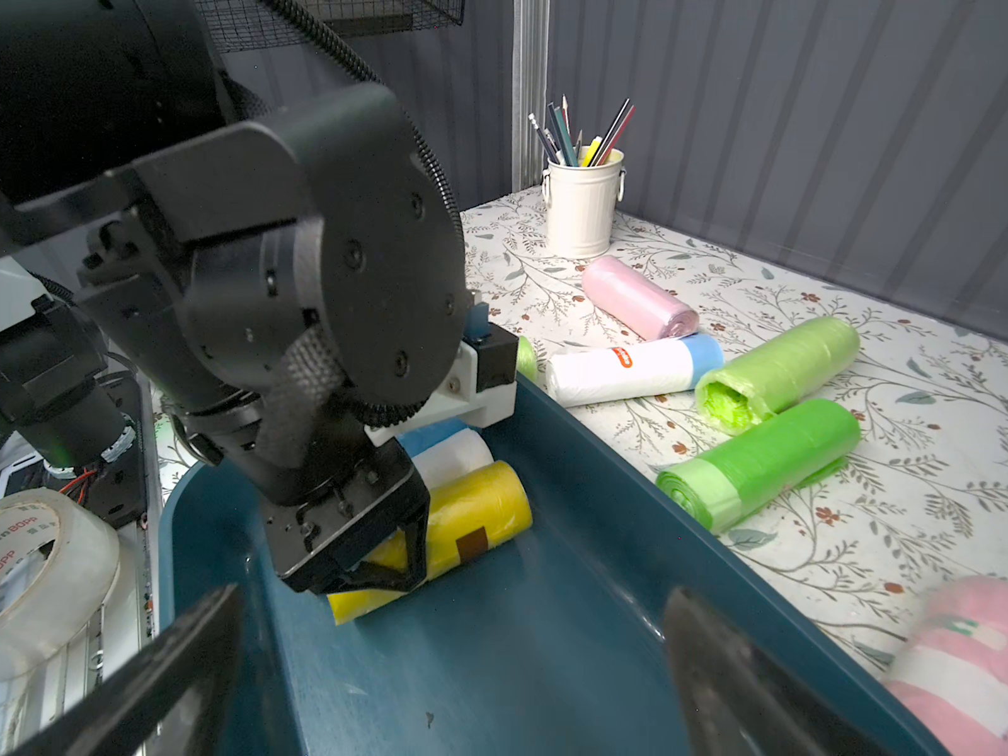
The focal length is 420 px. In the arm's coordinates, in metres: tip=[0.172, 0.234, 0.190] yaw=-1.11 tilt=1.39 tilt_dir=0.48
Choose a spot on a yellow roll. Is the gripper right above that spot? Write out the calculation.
Yellow roll: pixel (477, 508)
Where the gripper would land: below the picture
Error right in the picture ≈ 0.001 m
Error up in the picture ≈ 0.115 m
Picture right, in the arm's axes = (cos(yaw), sin(yaw)) = (cos(-1.11), sin(-1.11)) = (0.445, -0.896)
Picture up, in the arm's axes = (-sin(yaw), cos(yaw)) = (0.896, 0.445)
Move = error right · picture right + error up · picture up = 0.001 · (0.445, -0.896) + 0.115 · (0.896, 0.445) = (0.103, 0.050) m
Goal = tip + move = (0.172, 0.234) + (0.103, 0.050) = (0.275, 0.284) m
Length of the move = √(0.103² + 0.050²) = 0.114 m
Lined up (within 0.02 m)? 0.114 ≥ 0.02, so no
